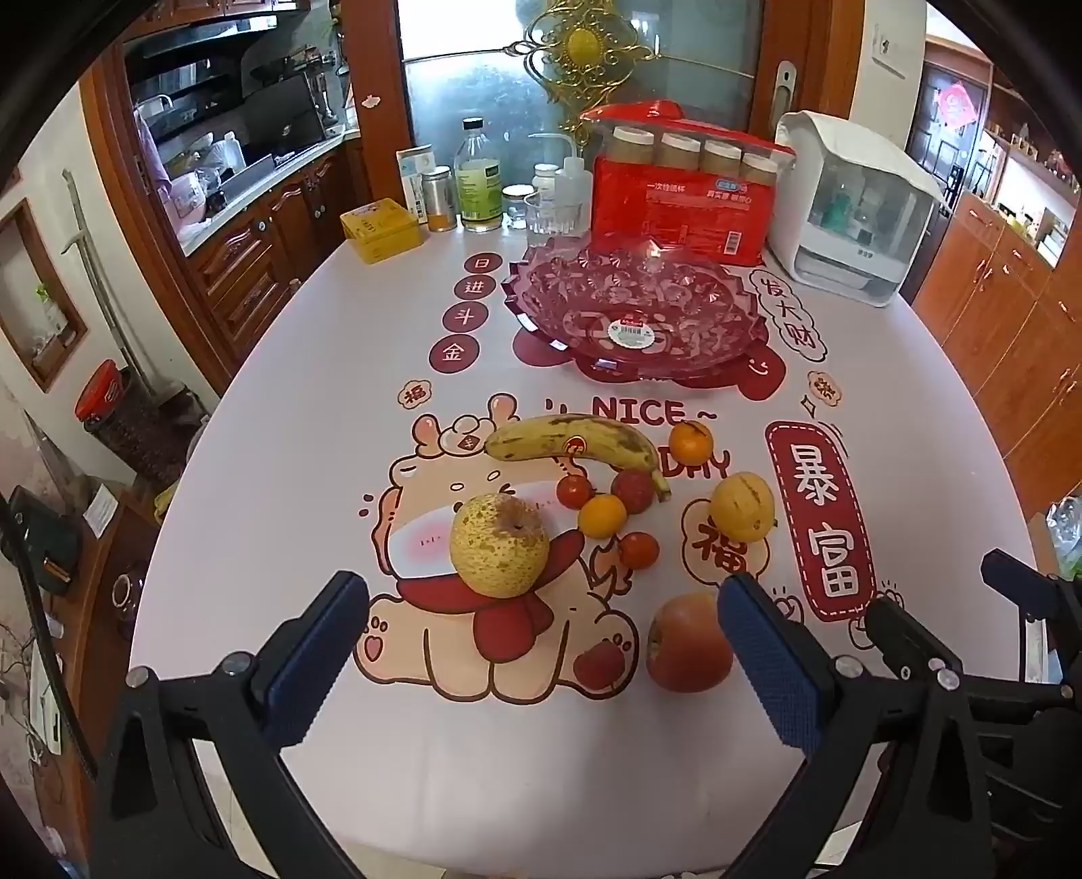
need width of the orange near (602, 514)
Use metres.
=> 0.036 m.
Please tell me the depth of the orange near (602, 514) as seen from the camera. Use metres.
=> 0.291 m.
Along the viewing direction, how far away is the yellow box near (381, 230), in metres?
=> 0.537 m.
